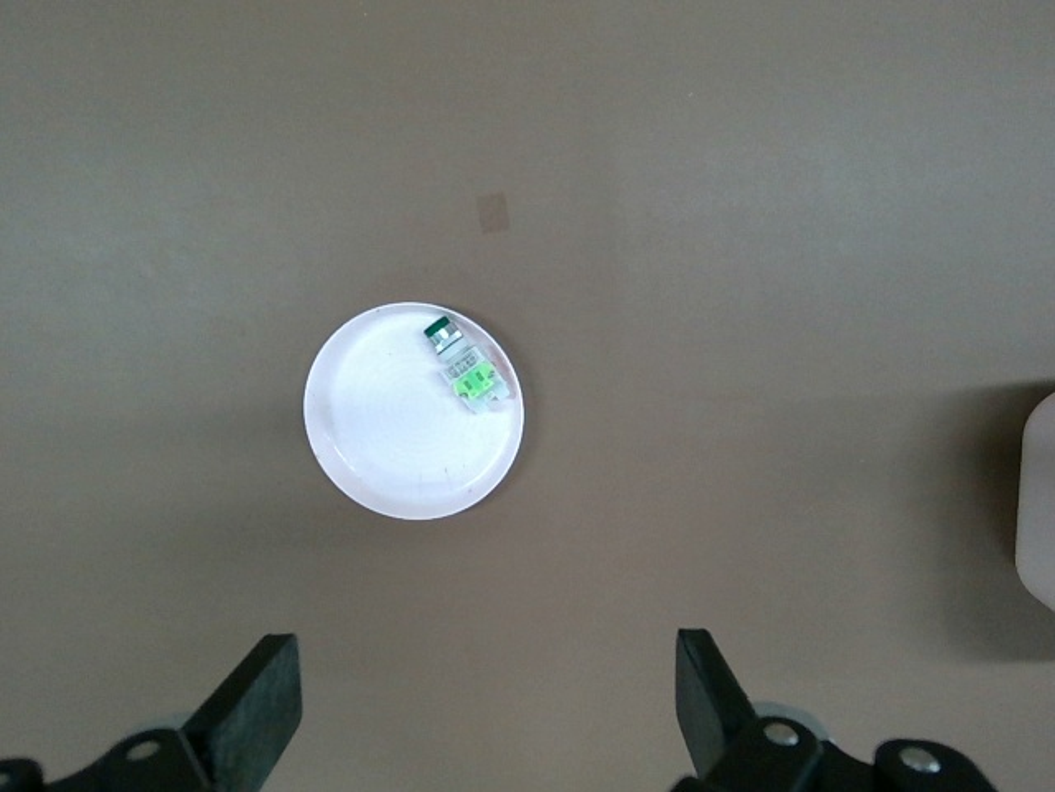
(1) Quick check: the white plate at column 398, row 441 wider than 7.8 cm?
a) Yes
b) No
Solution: a
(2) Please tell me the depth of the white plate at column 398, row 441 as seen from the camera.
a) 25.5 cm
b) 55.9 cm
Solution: b
